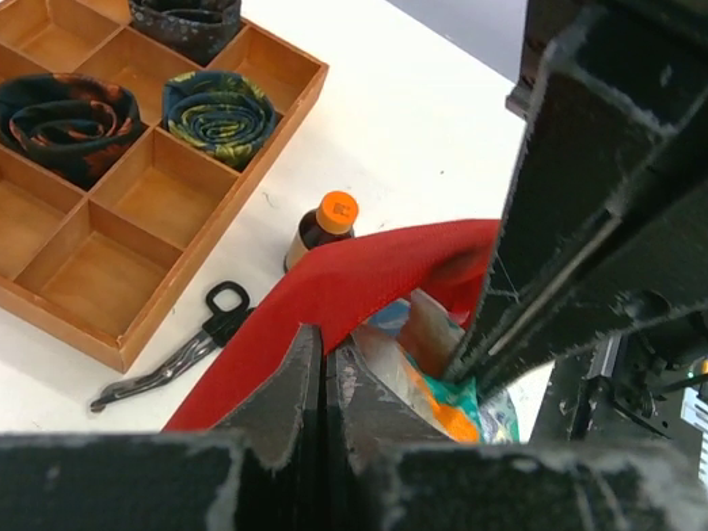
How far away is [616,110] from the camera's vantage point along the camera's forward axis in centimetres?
7.5

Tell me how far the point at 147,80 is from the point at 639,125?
511 millimetres

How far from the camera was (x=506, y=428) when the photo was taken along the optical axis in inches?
6.57

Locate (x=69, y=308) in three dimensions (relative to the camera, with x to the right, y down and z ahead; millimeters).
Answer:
(-209, 32, 379)

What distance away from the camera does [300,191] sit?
1.640 feet

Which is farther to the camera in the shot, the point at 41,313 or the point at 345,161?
the point at 345,161

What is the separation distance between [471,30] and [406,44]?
0.126 meters

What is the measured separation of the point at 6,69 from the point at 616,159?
1.677 ft

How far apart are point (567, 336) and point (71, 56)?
52.6 centimetres

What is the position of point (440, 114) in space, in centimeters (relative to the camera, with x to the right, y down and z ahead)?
(9.9, -17.4, 61.4)

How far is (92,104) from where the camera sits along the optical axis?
39.7cm

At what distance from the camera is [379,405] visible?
8.9cm

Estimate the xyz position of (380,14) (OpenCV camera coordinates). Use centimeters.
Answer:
(3.3, -31.9, 67.1)

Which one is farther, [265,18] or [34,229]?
[265,18]

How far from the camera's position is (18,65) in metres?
0.427

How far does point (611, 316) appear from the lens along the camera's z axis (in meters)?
0.111

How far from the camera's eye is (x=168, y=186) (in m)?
0.454

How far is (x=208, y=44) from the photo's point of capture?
47.3 cm

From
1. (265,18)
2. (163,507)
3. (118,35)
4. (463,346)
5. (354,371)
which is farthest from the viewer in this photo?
(265,18)

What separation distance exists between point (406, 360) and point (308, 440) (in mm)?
76

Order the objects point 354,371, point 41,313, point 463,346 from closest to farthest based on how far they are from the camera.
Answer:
1. point 354,371
2. point 463,346
3. point 41,313

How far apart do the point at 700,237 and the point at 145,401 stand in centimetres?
36.4
